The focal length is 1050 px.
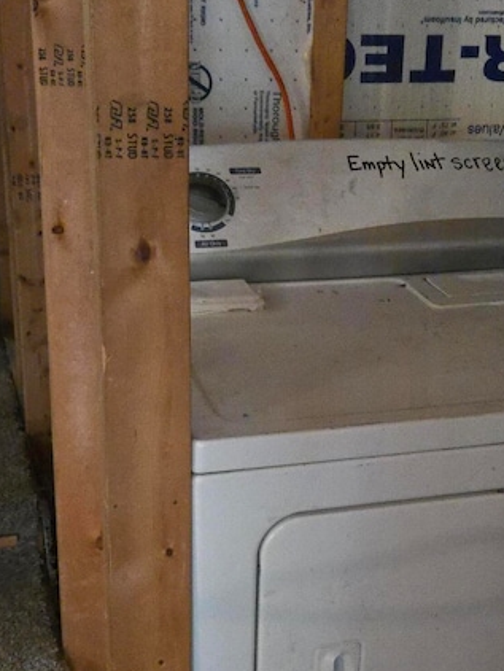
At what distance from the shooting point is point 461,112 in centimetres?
222

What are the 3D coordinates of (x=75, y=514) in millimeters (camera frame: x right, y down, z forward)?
(-249, 253, 1496)

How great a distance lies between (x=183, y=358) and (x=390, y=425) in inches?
10.9

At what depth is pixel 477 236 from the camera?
1.80m

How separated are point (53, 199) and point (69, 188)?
25 millimetres

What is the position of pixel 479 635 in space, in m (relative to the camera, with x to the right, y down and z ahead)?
(0.29, 0.39, 1.33)

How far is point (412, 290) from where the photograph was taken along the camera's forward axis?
1693 millimetres

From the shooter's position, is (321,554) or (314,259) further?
(314,259)

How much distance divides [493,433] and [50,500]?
0.95 m

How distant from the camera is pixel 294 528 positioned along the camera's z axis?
1215mm

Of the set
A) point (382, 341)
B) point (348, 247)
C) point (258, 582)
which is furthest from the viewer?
point (348, 247)

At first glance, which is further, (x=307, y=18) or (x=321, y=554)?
(x=307, y=18)

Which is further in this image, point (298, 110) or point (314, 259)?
point (298, 110)

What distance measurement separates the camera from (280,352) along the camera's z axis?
140cm

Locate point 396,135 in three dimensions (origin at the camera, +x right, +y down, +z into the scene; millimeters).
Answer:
(301, -413, 2196)

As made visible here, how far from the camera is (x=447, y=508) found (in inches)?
49.4

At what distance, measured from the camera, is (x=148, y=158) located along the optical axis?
0.99 meters

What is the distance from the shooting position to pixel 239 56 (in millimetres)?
2067

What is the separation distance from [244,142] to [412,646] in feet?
3.35

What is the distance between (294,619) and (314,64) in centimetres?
120

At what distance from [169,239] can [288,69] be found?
1.16m

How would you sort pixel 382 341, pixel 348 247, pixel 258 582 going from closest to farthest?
pixel 258 582
pixel 382 341
pixel 348 247

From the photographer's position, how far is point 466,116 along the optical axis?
222 cm
